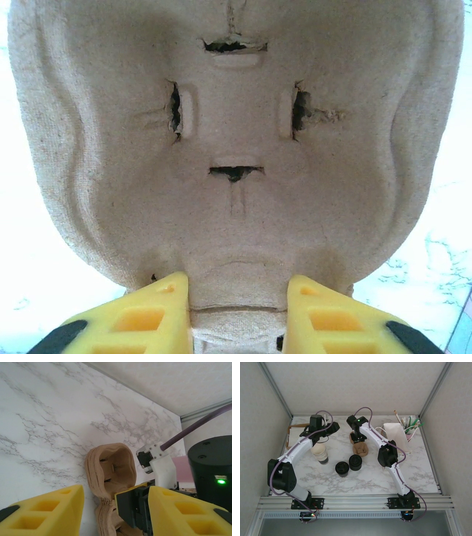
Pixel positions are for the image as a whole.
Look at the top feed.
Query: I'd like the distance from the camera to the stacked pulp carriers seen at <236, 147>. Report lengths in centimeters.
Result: 11.6 cm
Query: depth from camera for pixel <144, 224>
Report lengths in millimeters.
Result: 93 mm
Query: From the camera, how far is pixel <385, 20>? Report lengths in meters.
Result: 0.073 m
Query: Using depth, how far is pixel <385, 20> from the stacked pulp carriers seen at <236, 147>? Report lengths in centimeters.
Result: 6.3 cm
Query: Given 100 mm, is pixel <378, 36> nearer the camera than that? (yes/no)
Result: yes
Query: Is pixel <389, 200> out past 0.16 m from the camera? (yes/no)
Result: no
